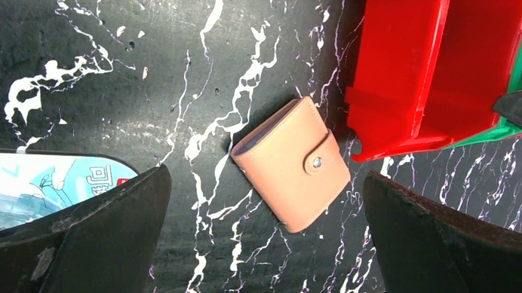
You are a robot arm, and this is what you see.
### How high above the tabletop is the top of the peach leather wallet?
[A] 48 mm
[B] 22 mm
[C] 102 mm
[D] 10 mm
B

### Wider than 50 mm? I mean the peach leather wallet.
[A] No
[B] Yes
B

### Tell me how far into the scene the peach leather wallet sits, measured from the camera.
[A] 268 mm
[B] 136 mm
A

